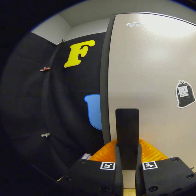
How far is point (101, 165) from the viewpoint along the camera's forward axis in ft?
0.206

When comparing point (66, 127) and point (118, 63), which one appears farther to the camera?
point (66, 127)

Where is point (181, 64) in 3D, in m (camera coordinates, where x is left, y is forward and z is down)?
(-0.143, 0.097, -0.076)

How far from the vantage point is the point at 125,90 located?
144 millimetres

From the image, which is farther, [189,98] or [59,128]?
[59,128]

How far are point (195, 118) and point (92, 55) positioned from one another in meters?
0.758

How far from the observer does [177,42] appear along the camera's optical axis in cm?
9.5

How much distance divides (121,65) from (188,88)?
132 millimetres

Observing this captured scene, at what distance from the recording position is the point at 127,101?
0.469 feet

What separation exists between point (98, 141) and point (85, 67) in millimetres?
642

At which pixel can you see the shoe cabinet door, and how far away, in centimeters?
(170, 89), 11.0 centimeters

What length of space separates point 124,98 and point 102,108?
4.5 centimetres

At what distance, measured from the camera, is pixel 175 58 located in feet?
0.336

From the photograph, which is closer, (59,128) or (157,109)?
(157,109)

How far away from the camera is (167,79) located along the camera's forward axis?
0.369 ft

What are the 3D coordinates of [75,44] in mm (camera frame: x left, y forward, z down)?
(289, 722, -597)

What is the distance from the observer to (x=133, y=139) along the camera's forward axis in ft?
0.339

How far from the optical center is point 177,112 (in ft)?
0.341
